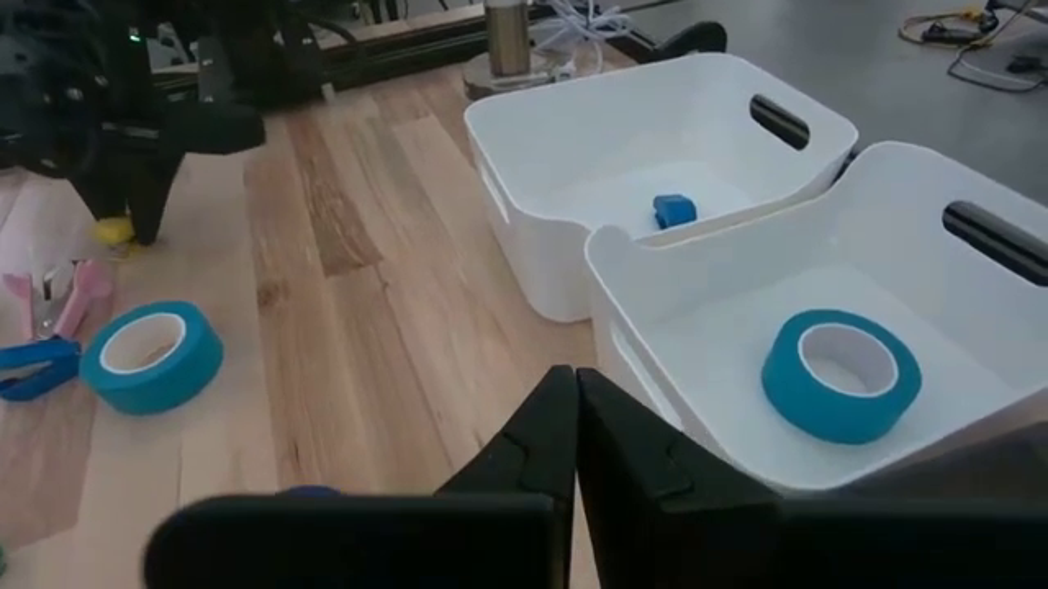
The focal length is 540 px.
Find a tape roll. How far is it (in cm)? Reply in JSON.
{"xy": [842, 368], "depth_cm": 25.5}
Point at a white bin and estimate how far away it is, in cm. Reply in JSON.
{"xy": [853, 252], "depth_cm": 30.9}
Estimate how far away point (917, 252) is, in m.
0.282
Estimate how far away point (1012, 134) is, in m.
2.130
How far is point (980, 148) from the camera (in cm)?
207.6
